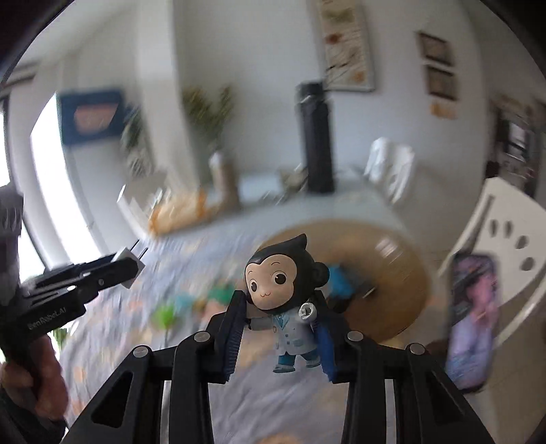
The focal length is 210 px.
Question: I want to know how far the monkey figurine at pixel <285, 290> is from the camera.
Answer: About 4.0 inches.

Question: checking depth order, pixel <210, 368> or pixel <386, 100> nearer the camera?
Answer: Pixel <210, 368>.

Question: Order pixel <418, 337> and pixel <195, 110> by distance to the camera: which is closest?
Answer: Pixel <418, 337>.

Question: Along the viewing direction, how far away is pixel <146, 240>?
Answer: About 23.2 inches.

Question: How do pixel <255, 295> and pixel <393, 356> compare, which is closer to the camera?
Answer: Pixel <393, 356>.

